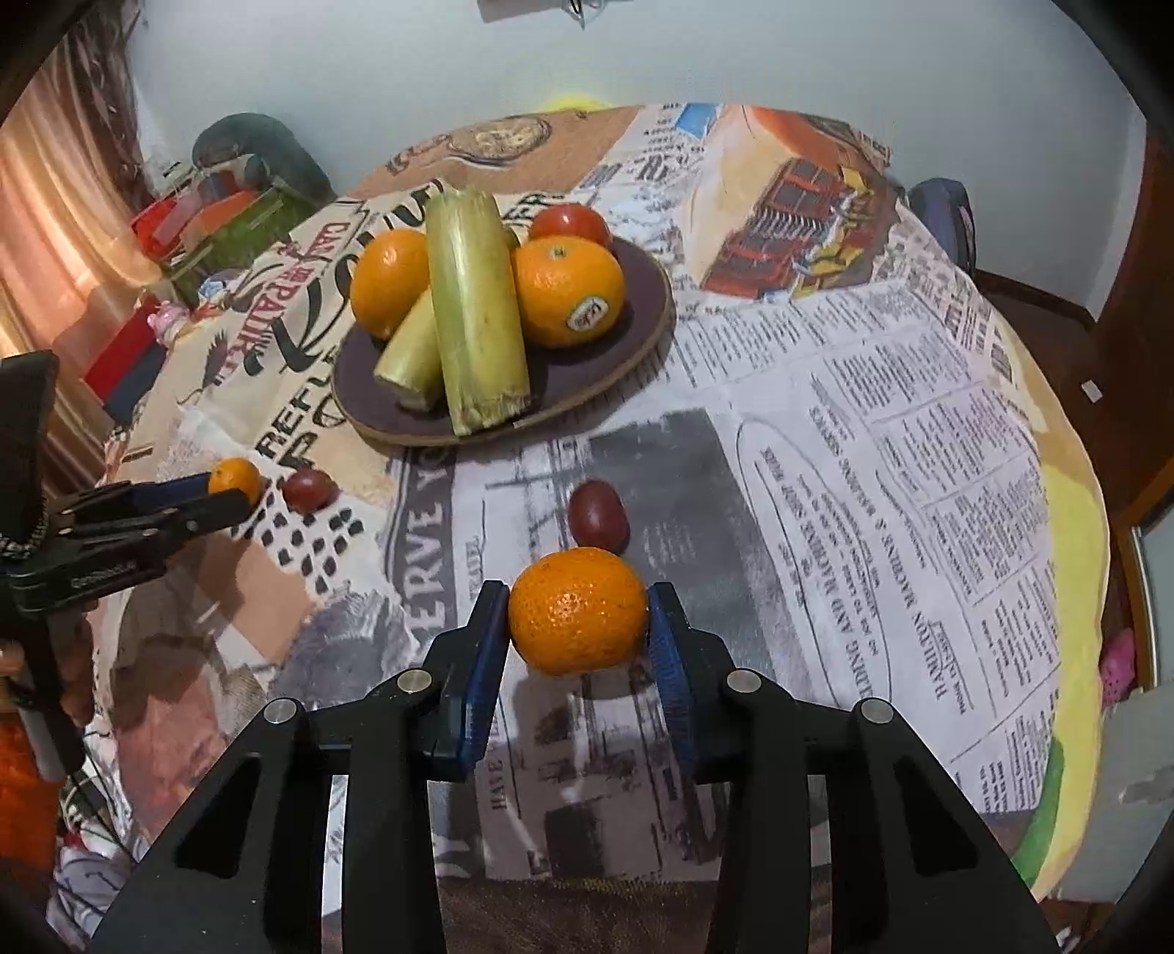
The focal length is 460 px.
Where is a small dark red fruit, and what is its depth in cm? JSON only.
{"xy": [596, 518], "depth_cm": 15.5}
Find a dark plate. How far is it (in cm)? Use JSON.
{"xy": [564, 379], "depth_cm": 20.6}
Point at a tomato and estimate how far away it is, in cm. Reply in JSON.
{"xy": [560, 220], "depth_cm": 22.5}
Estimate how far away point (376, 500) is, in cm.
19.2
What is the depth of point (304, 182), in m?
1.074
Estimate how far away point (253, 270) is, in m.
0.355
